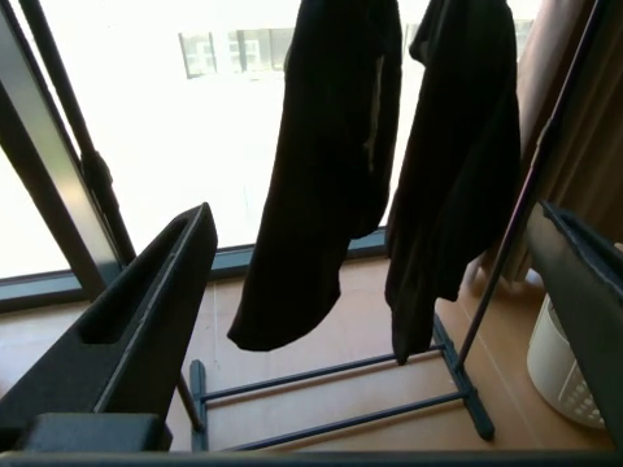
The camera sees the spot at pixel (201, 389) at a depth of 4.3 ft.
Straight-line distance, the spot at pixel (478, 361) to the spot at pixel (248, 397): 2.4 ft.
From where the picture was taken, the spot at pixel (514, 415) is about 3.9 ft away.
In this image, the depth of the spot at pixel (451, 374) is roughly 4.2 ft.
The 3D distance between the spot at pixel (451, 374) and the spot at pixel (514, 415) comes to 0.7 ft.
